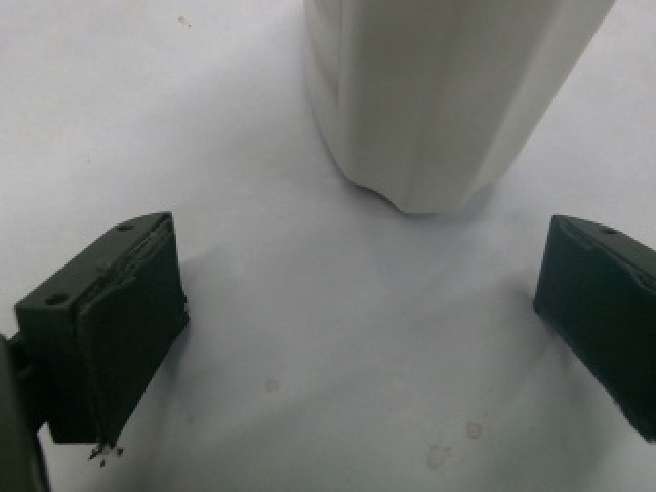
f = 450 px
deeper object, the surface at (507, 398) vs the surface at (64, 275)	The surface at (507, 398).
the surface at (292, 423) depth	92 millimetres.
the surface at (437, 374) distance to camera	97 millimetres.
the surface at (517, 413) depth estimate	93 millimetres.
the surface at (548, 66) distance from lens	74 millimetres.
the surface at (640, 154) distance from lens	120 millimetres.
